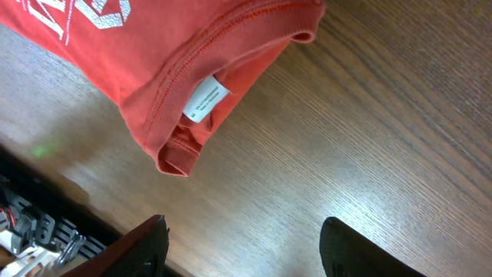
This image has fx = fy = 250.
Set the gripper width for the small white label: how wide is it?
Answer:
Around 1.7cm, I'd say.
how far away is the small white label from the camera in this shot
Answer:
About 16.5cm from the camera.
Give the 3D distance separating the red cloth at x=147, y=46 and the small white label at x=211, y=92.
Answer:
4.7cm or so.
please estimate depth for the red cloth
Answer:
15.3cm.
